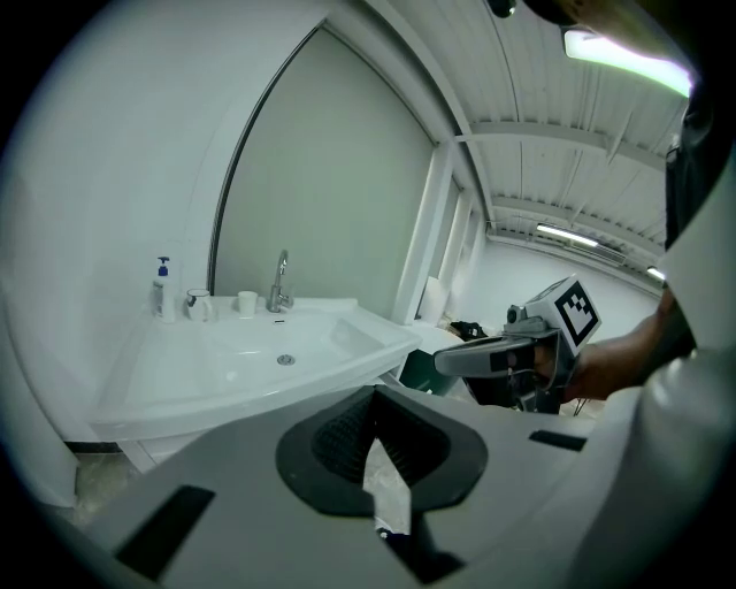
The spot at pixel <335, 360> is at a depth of 69.2 cm.
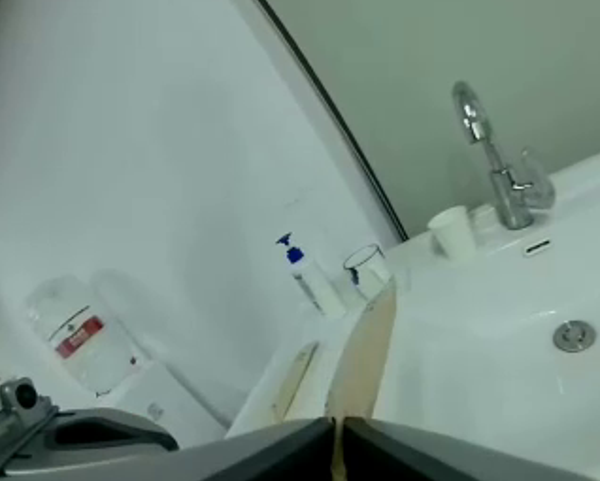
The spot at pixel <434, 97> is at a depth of 58.5 cm.
